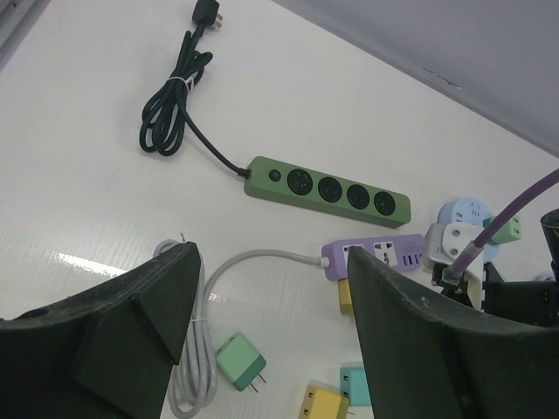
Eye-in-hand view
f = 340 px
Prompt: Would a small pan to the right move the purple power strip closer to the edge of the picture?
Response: no

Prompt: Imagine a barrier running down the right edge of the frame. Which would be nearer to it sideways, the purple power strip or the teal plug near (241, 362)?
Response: the purple power strip

